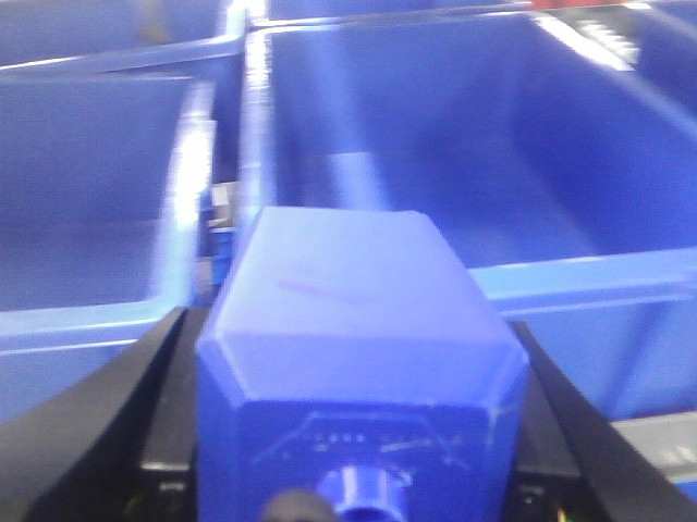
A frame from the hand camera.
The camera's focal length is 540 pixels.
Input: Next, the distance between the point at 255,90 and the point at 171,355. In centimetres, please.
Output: 43.6 cm
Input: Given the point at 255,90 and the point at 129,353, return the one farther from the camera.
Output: The point at 255,90
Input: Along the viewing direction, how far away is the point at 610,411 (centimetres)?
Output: 37.1 cm
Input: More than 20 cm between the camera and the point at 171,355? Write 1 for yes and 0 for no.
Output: 0
